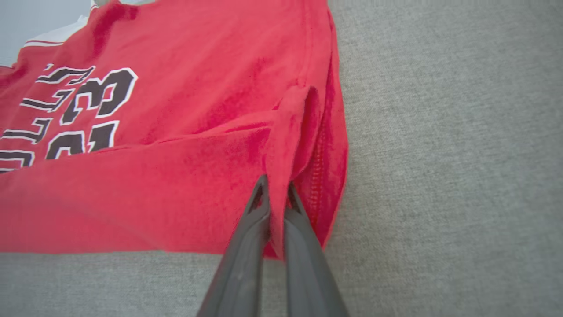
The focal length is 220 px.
Q: the spot at x=436, y=34 or the spot at x=506, y=93 nearer to camera
Answer in a sentence.
A: Of the spot at x=436, y=34 and the spot at x=506, y=93, the one in front from the camera's view is the spot at x=506, y=93.
Q: Checking: how far is the spot at x=112, y=81 from my camera right now? (in mm) Answer in a sentence.
A: The camera is separated from the spot at x=112, y=81 by 168 mm.
Q: what's the real distance the spot at x=191, y=70 to the spot at x=447, y=222
(in mm) Answer in a sentence.
A: Measured in 3D, the distance from the spot at x=191, y=70 to the spot at x=447, y=222 is 174 mm.
Q: Tell which is farther away: the spot at x=447, y=222 or the spot at x=344, y=90. Answer in a sentence.
A: Between the spot at x=447, y=222 and the spot at x=344, y=90, the object deeper in the scene is the spot at x=344, y=90.
Q: Which lies at the greater depth: the spot at x=191, y=70 or the spot at x=343, y=168? Answer in a sentence.
A: Of the spot at x=191, y=70 and the spot at x=343, y=168, the one sitting further away is the spot at x=191, y=70.
Q: Length of the straight line joining the spot at x=436, y=34 and the spot at x=344, y=90? (in mm) Answer in a sentence.
A: In the real scene, the spot at x=436, y=34 and the spot at x=344, y=90 are separated by 63 mm, point to point.
